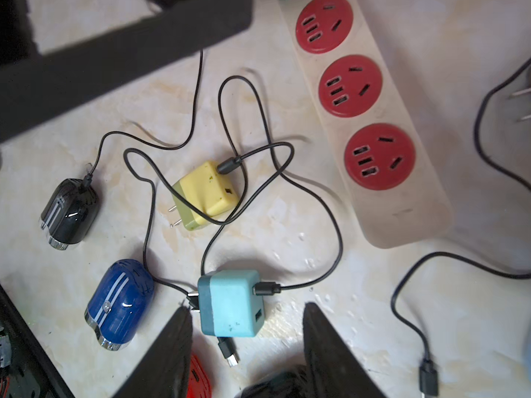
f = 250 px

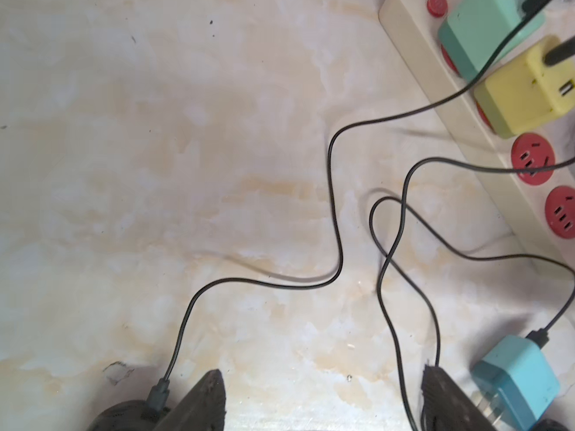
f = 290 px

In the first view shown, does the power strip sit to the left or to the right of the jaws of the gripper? right
